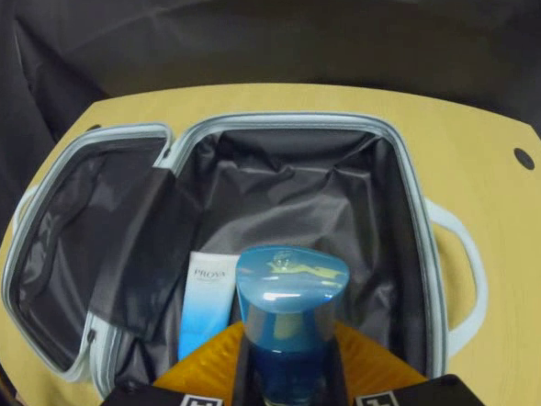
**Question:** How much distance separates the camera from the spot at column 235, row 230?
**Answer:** ~31.8 centimetres.

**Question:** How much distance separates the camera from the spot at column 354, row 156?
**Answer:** ~34.1 centimetres.

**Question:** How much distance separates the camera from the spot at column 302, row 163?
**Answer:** ~35.7 centimetres.

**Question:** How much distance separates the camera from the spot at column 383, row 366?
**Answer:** ~9.0 centimetres.

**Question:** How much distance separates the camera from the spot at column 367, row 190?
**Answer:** ~33.3 centimetres.

